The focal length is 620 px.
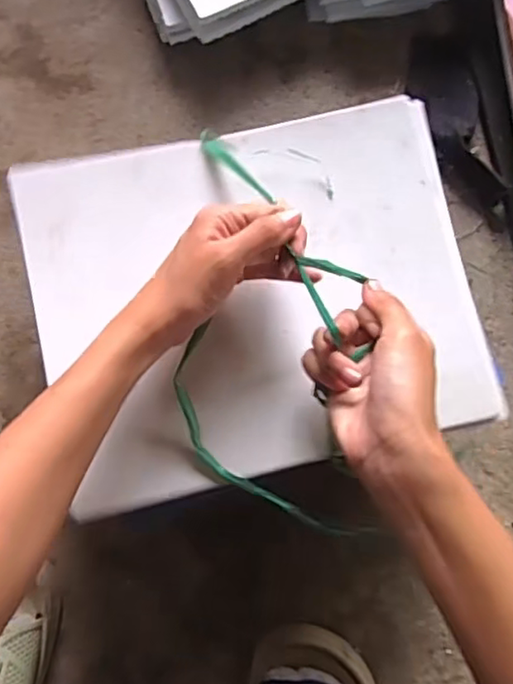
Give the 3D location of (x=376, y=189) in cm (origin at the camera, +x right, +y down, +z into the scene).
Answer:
(8.1, -10.5, 43.0)

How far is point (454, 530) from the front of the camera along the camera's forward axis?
31.7 cm

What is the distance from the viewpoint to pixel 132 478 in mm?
394

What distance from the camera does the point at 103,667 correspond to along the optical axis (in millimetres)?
542

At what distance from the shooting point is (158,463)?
399 millimetres

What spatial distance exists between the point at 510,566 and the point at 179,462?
7.56 inches

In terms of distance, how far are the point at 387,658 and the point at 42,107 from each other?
0.60 m

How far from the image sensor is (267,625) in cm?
56.0

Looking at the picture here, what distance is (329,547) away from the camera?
581 millimetres

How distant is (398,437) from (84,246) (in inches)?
9.06

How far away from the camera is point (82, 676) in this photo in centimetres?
53.6

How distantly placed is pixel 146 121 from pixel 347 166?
0.25 metres

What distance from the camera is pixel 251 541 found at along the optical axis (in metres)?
0.56

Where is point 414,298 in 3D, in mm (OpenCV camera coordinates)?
(105, -30, 429)

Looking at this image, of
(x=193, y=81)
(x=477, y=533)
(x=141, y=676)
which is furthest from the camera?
(x=193, y=81)

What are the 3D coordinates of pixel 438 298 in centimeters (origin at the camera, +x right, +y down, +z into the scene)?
(12.0, -3.0, 42.9)

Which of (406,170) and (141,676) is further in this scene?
(141,676)

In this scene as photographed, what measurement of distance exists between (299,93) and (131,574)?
47.8 centimetres

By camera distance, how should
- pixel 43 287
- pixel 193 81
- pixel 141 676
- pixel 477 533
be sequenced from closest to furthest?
pixel 477 533 < pixel 43 287 < pixel 141 676 < pixel 193 81

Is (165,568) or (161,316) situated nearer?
(161,316)

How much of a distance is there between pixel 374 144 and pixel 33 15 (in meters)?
0.40

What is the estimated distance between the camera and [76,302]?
1.324 feet

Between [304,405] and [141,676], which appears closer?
[304,405]
